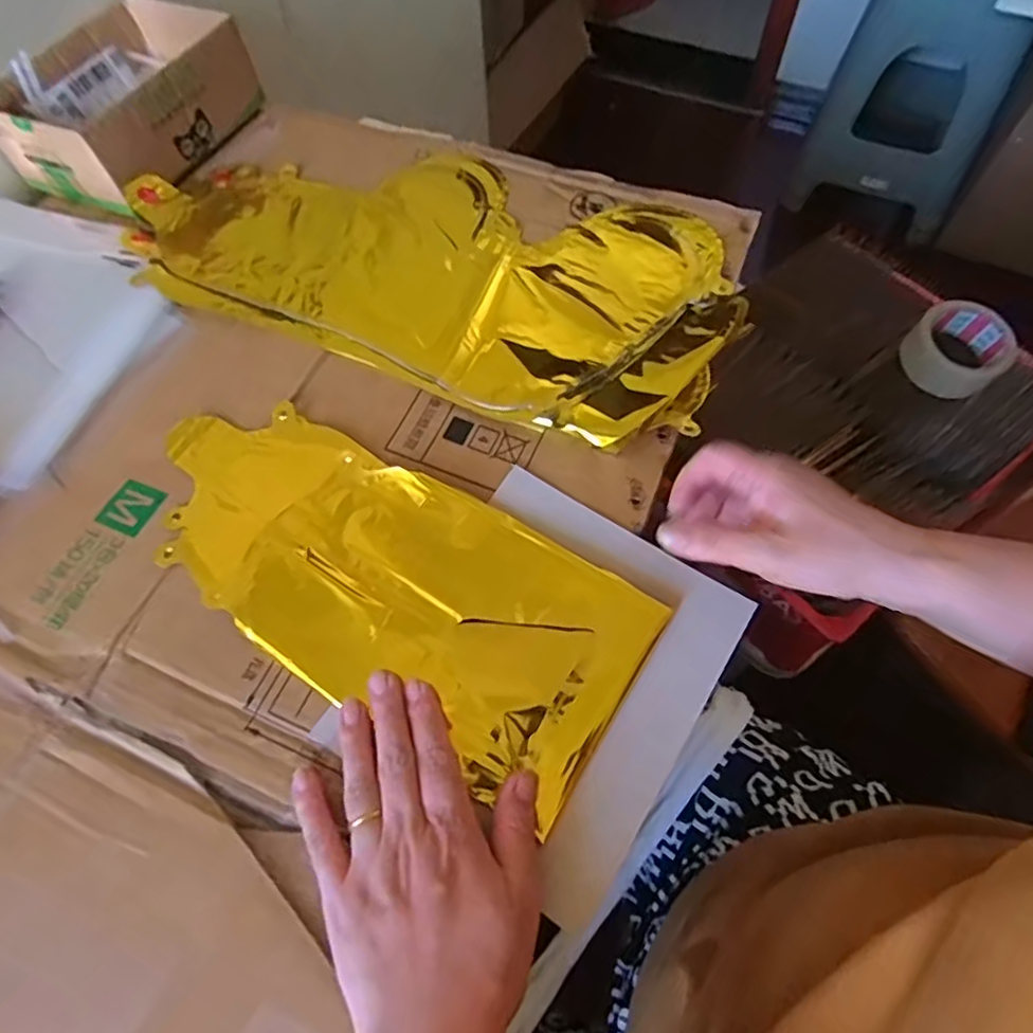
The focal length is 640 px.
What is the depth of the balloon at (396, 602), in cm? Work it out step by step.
Edges: (167, 454), (619, 706)
True size ≈ 30.1 cm
Apparent size = √((619 − 167)² + (706 − 454)²) = 518 px
Distance from the camera = focal length × true size ÷ apparent size = 640 × 30.1 ÷ 518 = 37.2 cm
